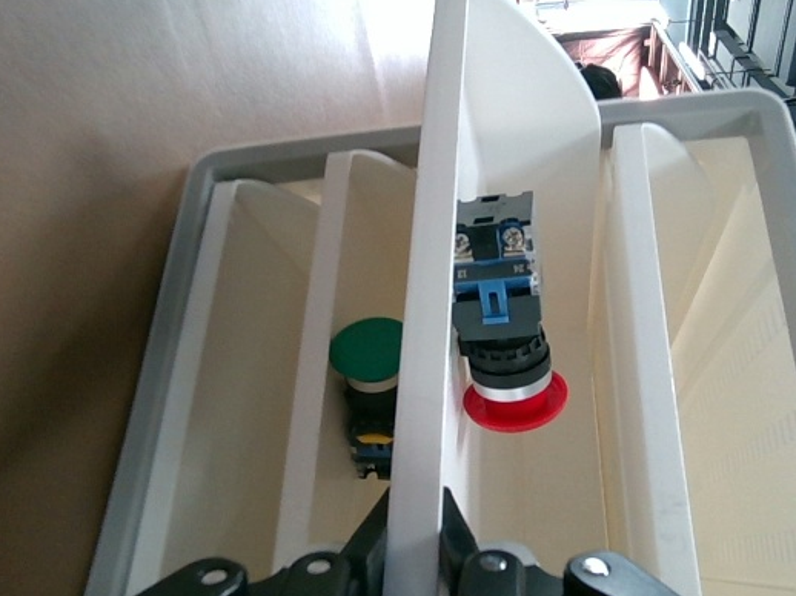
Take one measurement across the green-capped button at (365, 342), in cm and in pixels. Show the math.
Actual span ≈ 2.8 cm
Edges: (362, 382), (367, 319)
Span in the image = sqrt((367 - 362)^2 + (382 - 319)^2) = 63 px
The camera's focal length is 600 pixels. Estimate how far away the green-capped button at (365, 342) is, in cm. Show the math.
Depth = focal length * actual span / span in the image = 600 * 2.8 / 63 = 26.7 cm
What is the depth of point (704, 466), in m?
0.31
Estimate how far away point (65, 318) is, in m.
0.23
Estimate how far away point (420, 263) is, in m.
0.16
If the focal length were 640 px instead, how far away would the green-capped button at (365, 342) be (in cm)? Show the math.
Depth = focal length * actual span / span in the image = 640 * 2.8 / 63 = 28.4 cm
